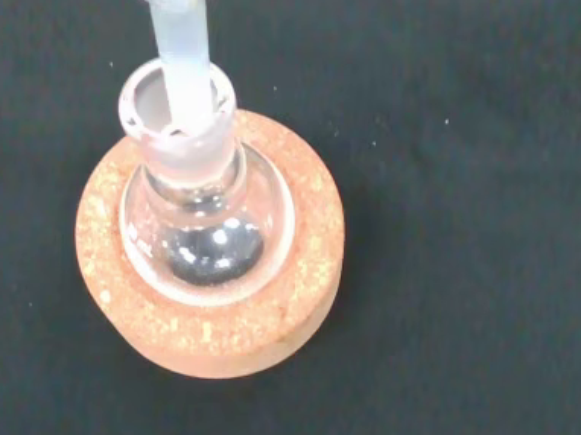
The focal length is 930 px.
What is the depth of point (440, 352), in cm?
28.9
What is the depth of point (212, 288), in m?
0.263
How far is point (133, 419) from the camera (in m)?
0.283
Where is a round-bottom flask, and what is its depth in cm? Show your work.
Pixel: (206, 209)
Endpoints: (127, 183), (284, 181)
Size in the image = sqrt((284 - 127)**2 + (183 - 181)**2) = 157 px
True size ~ 4.4 cm
Depth = focal length * true size / size in the image = 930 * 4.4 / 157 = 26.1 cm
